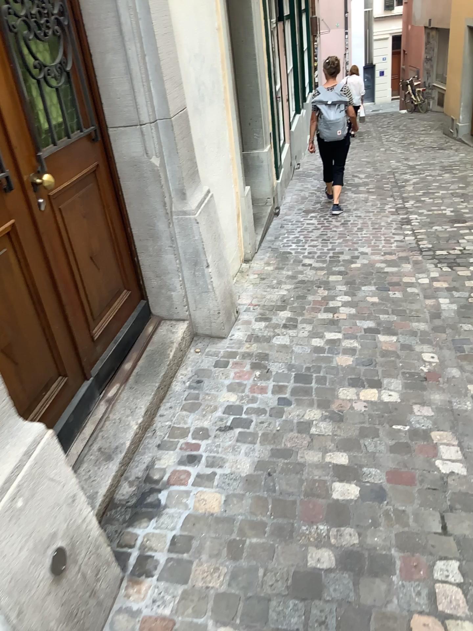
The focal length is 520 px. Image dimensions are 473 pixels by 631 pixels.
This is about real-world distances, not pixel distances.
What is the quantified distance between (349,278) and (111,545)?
2721mm

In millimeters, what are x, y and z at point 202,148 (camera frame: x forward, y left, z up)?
(3385, 216, 1038)

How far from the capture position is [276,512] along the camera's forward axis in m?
1.91

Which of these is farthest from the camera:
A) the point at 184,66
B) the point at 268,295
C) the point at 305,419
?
the point at 268,295

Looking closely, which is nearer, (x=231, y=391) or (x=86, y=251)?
(x=86, y=251)

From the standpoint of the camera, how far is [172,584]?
1.67m

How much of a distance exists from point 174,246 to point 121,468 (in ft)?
4.14

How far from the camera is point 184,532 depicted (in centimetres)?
186

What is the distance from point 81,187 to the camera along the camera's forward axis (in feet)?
7.70

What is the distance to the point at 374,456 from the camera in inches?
84.3

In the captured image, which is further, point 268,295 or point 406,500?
point 268,295

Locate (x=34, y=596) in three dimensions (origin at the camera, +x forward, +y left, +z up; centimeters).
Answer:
(129, 49, -71)

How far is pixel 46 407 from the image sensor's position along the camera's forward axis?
2086 millimetres

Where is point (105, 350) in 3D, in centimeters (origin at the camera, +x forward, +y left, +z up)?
(258, 64, -20)

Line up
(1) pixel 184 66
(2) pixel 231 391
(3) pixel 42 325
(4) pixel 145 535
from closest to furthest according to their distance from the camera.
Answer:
(4) pixel 145 535 < (3) pixel 42 325 < (2) pixel 231 391 < (1) pixel 184 66

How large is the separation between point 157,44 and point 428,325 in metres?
2.17

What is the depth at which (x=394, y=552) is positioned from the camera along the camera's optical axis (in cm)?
172

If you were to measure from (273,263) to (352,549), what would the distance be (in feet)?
9.44

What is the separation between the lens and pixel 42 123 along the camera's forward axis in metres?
2.08

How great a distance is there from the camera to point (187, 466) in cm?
217

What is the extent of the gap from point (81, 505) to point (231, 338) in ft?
5.62

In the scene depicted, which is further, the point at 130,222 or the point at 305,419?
the point at 130,222

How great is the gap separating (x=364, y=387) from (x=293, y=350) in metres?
0.51
